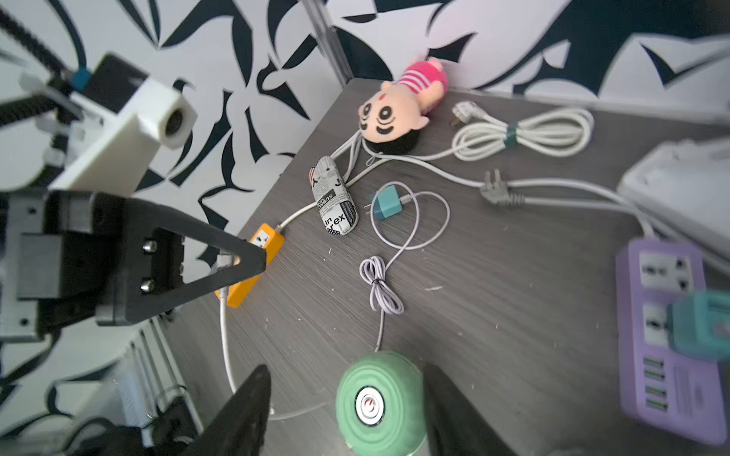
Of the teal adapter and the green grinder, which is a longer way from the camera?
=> The farther one is the teal adapter.
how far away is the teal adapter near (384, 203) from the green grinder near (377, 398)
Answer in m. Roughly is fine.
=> Just about 0.26 meters.
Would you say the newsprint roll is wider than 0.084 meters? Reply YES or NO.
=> NO
